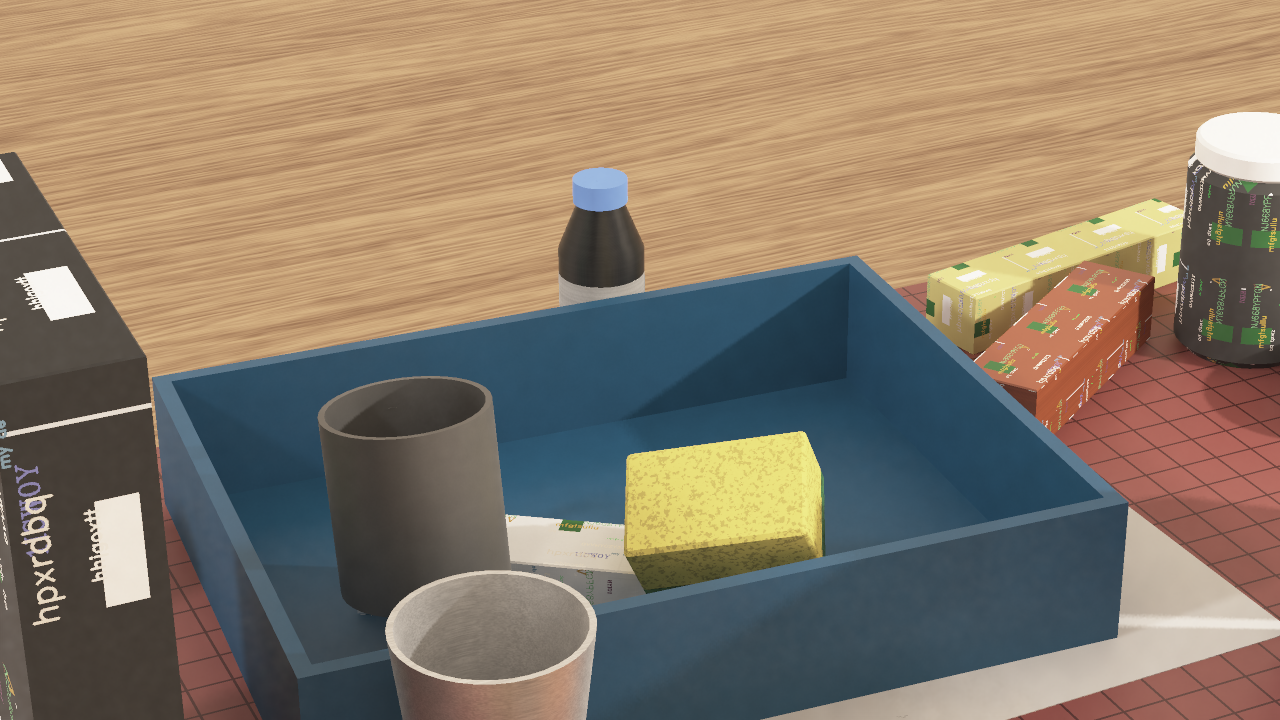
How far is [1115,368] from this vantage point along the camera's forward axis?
1.534 meters

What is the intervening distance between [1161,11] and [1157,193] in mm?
779

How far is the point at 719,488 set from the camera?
1.243 metres

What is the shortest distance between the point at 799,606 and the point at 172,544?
0.354m

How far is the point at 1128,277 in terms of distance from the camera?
1556mm

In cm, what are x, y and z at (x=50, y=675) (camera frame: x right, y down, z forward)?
(-20.8, 11.2, 94.6)

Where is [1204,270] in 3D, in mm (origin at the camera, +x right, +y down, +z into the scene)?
(321, -51, 1523)

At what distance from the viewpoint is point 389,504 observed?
47.09 inches

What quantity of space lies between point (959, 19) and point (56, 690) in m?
3.649

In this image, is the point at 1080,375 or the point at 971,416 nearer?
the point at 971,416

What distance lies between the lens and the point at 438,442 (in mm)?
1189

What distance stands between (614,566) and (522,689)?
214 mm

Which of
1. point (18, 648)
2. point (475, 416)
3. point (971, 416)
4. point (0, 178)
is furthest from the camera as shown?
point (971, 416)

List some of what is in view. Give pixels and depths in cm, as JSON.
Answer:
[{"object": "mug", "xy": [412, 486], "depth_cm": 119.3}, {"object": "sponge", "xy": [722, 509], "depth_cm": 123.6}]

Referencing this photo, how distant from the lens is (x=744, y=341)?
4.895 feet

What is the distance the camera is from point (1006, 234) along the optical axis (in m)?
3.678

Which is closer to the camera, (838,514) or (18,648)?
(18,648)

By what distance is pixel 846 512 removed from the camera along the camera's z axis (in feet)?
4.566
